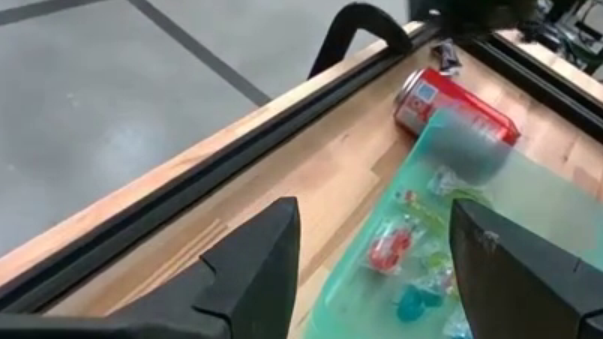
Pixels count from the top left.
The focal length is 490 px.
Input: Gripper aimed at the can at (431, 92), within 2 inches?
A: Yes
B: No
Output: B
